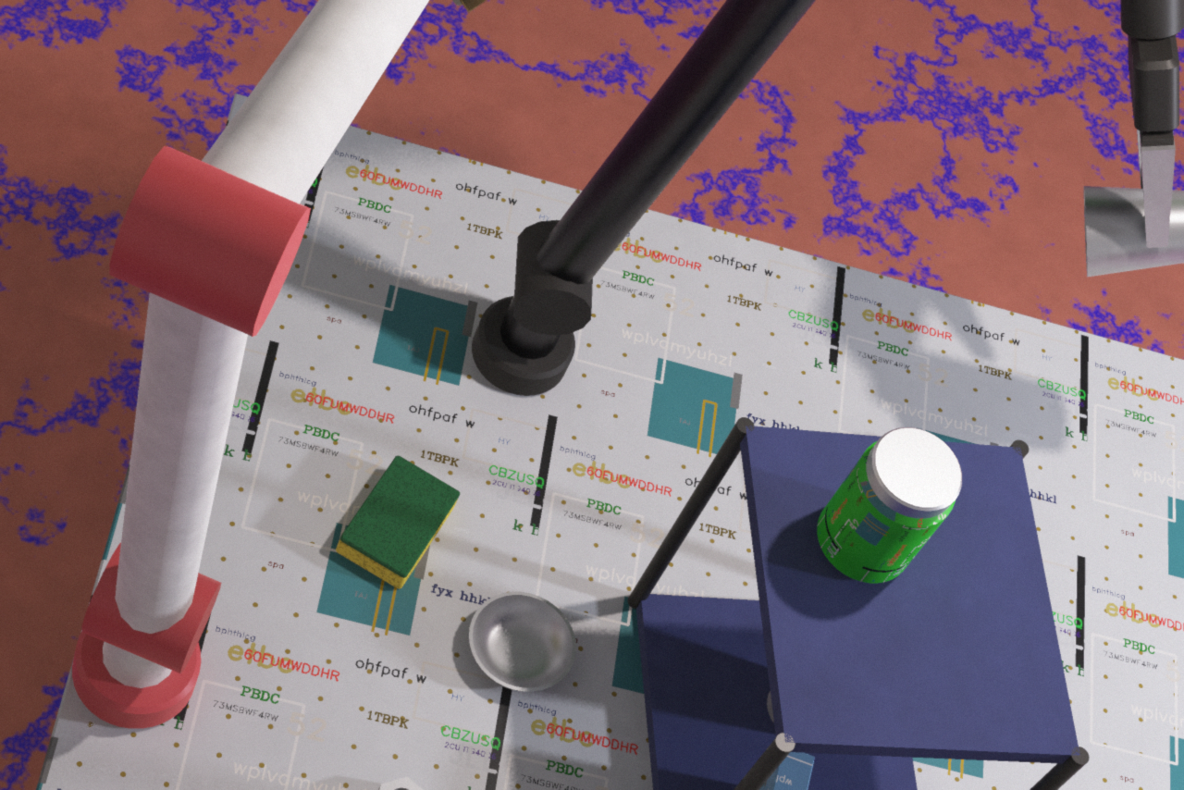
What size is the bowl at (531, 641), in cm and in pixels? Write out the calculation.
True size ~ 8.6 cm
Edge pixels: (470, 641), (574, 641)
Size in pixels = 574 - 470 = 104 px
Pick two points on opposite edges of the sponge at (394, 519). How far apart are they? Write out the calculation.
True size ~ 6.4 cm
Edge pixels: (365, 500), (430, 542)
Size in pixels = sqrt((430 - 365)**2 + (542 - 500)**2) = 77 px
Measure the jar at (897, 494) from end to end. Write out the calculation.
True size ~ 12.4 cm
Edge pixels: (840, 571), (939, 439)
Size in pixels = sqrt((939 - 840)**2 + (571 - 439)**2) = 165 px
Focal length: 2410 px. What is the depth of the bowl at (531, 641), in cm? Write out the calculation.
Depth = focal length * true size / size in pixels = 2410 * 8.6 / 104 = 199.3 cm
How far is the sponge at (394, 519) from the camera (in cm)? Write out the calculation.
Depth = focal length * true size / size in pixels = 2410 * 6.4 / 77 = 200.3 cm
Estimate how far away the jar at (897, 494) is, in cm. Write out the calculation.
Depth = focal length * true size / size in pixels = 2410 * 12.4 / 165 = 181.1 cm
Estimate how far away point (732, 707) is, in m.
1.984
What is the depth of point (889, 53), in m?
3.383
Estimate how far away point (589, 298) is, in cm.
200.7
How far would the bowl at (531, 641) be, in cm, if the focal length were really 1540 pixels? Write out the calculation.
Depth = focal length * true size / size in pixels = 1540 * 8.6 / 104 = 127.3 cm
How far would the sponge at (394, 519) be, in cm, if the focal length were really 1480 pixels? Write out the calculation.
Depth = focal length * true size / size in pixels = 1480 * 6.4 / 77 = 123.0 cm
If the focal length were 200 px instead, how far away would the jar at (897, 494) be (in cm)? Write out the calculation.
Depth = focal length * true size / size in pixels = 200 * 12.4 / 165 = 15.0 cm
